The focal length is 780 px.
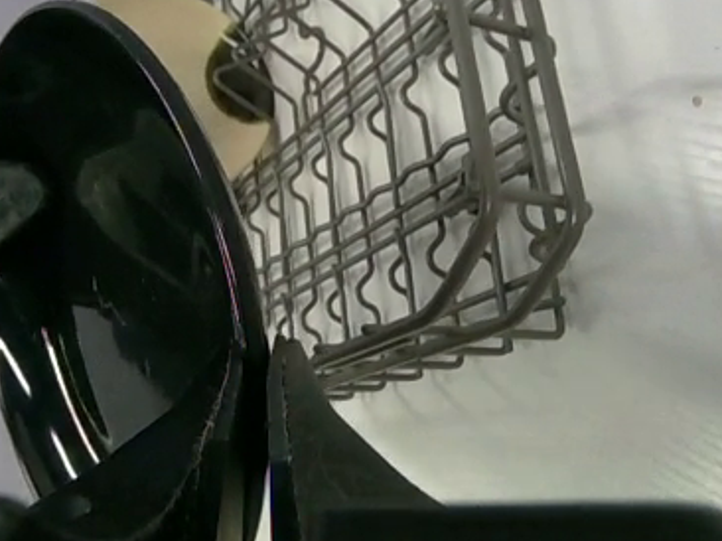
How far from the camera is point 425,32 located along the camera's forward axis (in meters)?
0.37

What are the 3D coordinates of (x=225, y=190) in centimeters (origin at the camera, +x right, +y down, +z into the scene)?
(-2.5, -1.5, 14.5)

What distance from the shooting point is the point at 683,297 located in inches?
10.49

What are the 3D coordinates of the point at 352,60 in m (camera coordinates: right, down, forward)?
(-0.005, -0.117, 0.434)

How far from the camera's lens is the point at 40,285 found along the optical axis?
0.23m

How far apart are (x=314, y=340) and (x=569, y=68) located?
8.34 inches

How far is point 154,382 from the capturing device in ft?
0.65

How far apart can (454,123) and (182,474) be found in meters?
0.30

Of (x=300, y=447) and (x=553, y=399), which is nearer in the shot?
(x=300, y=447)

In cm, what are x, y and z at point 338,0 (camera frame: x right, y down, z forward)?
(-1.3, -14.6, 41.8)

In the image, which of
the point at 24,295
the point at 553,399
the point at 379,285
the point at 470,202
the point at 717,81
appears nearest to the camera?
the point at 24,295

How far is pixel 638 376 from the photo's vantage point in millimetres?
279

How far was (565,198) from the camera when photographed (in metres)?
0.23

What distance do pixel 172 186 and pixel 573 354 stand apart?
0.18m

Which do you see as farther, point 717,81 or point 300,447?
point 717,81

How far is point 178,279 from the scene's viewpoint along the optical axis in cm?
18.2

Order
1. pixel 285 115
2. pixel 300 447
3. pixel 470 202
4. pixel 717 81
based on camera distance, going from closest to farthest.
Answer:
pixel 300 447 → pixel 717 81 → pixel 470 202 → pixel 285 115

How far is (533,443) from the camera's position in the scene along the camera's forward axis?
0.32m

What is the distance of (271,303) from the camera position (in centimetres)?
48.7

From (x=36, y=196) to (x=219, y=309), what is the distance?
7.9 centimetres

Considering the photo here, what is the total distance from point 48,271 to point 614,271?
0.638 feet

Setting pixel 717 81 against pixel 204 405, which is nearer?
pixel 204 405

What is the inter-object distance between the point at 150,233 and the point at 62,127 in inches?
1.64
